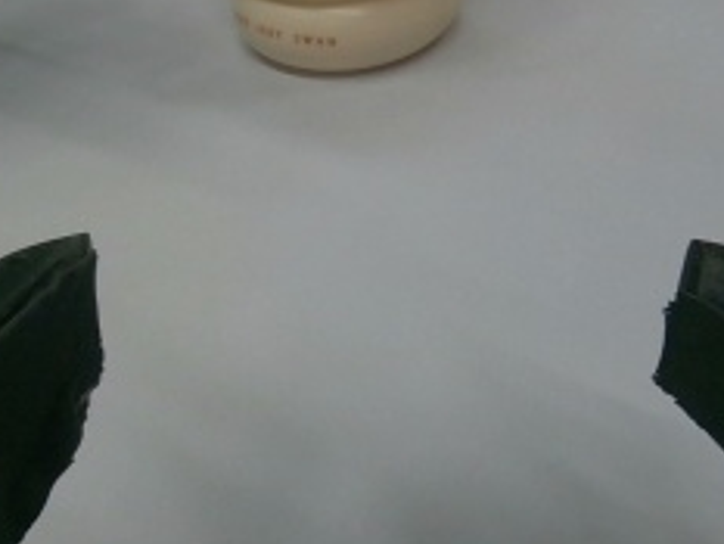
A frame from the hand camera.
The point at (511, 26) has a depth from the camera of 30.4 cm.
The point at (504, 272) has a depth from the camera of 20.4 cm.
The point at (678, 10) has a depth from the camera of 30.5 cm.
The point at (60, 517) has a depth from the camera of 15.8 cm.
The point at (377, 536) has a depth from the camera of 15.3 cm.
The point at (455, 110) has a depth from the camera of 26.1 cm.
